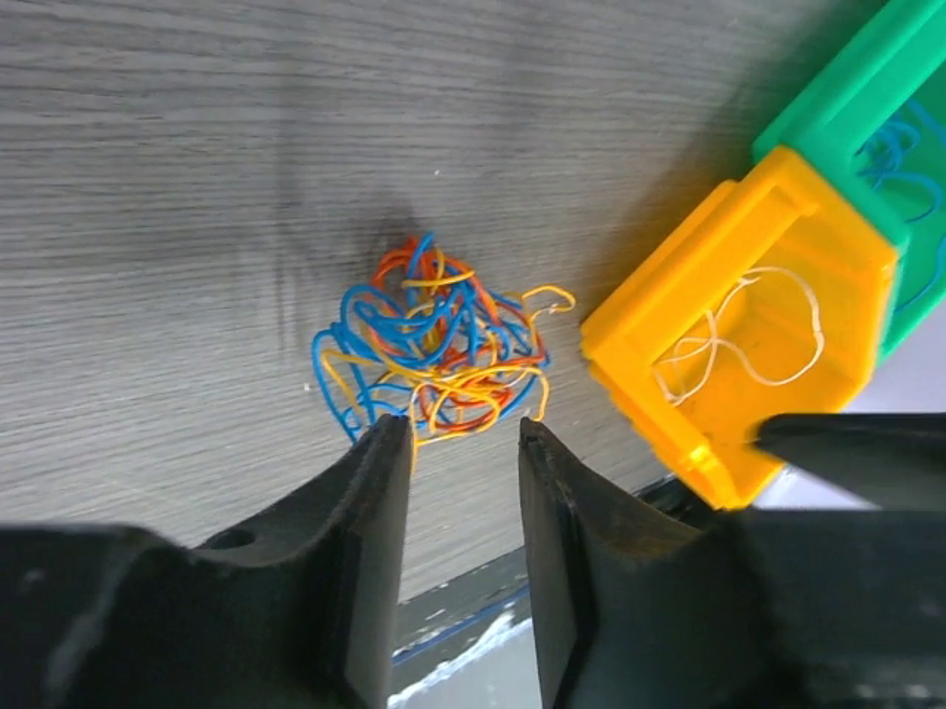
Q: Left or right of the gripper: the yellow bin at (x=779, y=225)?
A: right
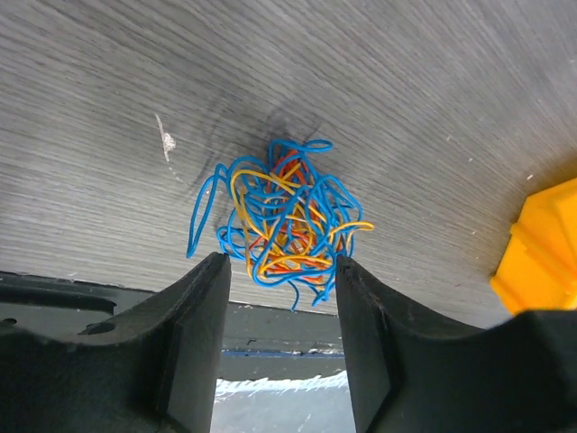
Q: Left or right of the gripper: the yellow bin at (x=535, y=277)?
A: right
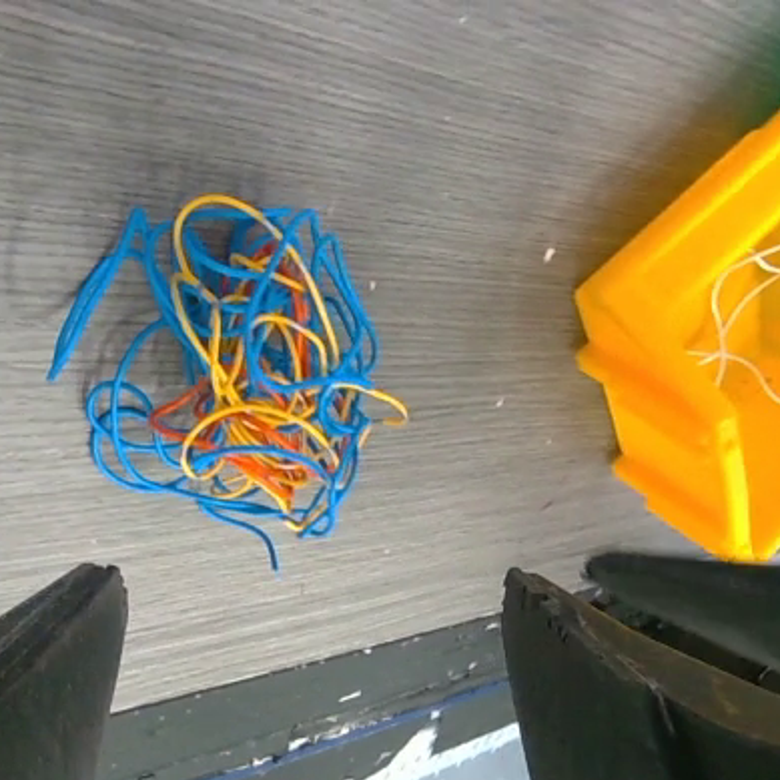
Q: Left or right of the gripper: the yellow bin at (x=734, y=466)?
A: right
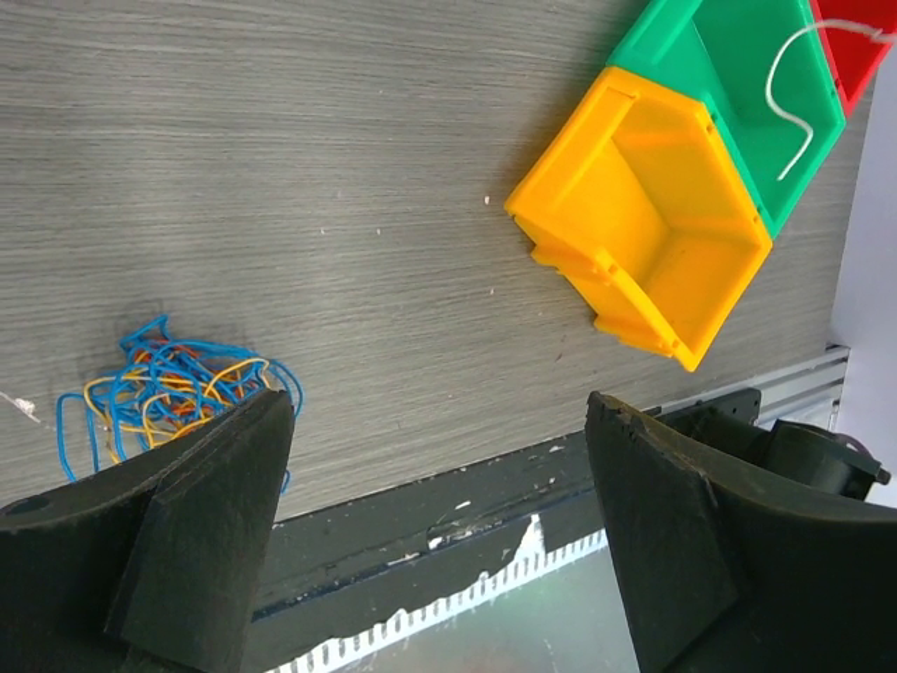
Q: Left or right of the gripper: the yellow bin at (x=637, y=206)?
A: right
